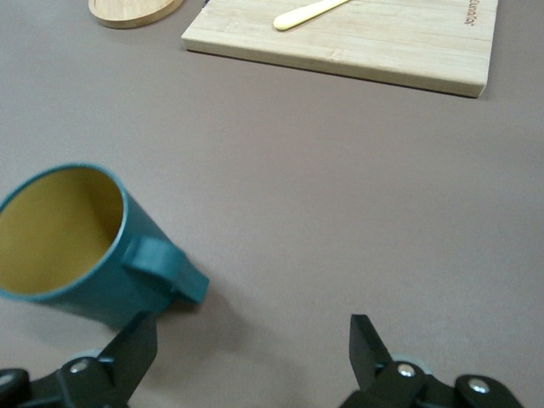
Which way, right or left, should the robot turn its wrist to bring the dark teal cup to the middle of the picture?
A) right B) left
-> B) left
Would taping a card over the left half of the image leave the dark teal cup mostly uncovered?
A) yes B) no
-> B) no
